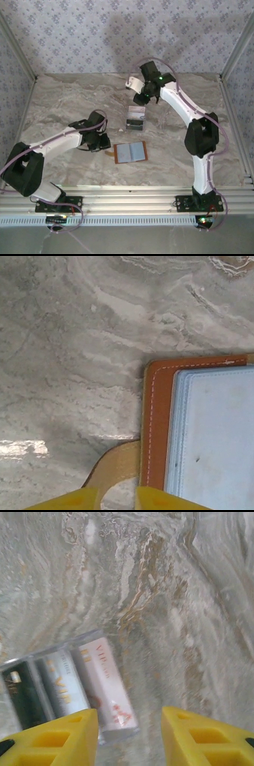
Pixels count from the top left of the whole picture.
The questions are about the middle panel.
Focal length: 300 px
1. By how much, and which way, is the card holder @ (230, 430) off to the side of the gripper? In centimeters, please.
Right: 5.9cm
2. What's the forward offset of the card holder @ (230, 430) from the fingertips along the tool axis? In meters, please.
0.062m
